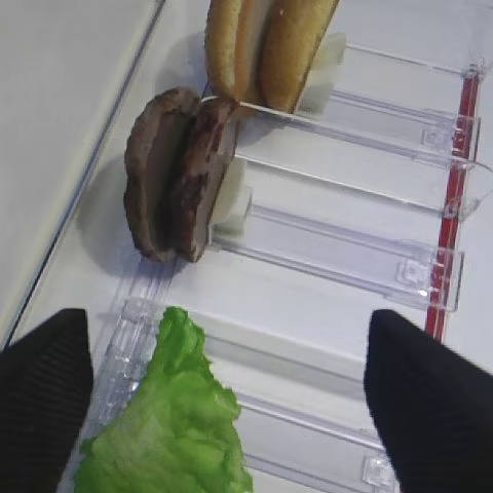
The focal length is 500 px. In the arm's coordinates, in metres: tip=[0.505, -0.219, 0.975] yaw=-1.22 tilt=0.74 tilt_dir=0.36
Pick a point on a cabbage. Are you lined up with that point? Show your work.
Cabbage: pixel (171, 425)
Spot straight below the gripper: (231, 383)
Gap right in the image ≈ -0.025 m
Gap up in the image ≈ -0.021 m
Image right, in the arm's axes = (cos(yaw), sin(yaw)) = (cos(-1.22), sin(-1.22)) = (0.344, -0.939)
Image up, in the arm's axes = (-sin(yaw), cos(yaw)) = (0.939, 0.344)
Move = gap right * image right + gap up * image up = -0.025 * (0.344, -0.939) + (-0.021) * (0.939, 0.344) = (-0.028, 0.016) m
Goal = tip + move = (0.505, -0.219) + (-0.028, 0.016) = (0.477, -0.203) m
Length of the move = sqrt((-0.028)^2 + 0.016^2) = 0.032 m
Lined up (within 0.02 m)? 0.032 >= 0.02, so no
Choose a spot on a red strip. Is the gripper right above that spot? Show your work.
Red strip: pixel (451, 205)
Spot straight below the gripper: (231, 383)
Gap right in the image ≈ 0.141 m
Gap up in the image ≈ 0.110 m
Image right, in the arm's axes = (cos(yaw), sin(yaw)) = (cos(-1.22), sin(-1.22)) = (0.344, -0.939)
Image up, in the arm's axes = (-sin(yaw), cos(yaw)) = (0.939, 0.344)
Move = gap right * image right + gap up * image up = 0.141 * (0.344, -0.939) + 0.110 * (0.939, 0.344) = (0.152, -0.095) m
Goal = tip + move = (0.505, -0.219) + (0.152, -0.095) = (0.657, -0.314) m
Length of the move = sqrt(0.152^2 + (-0.095)^2) = 0.179 m
Lined up (within 0.02 m)? 0.179 >= 0.02, so no
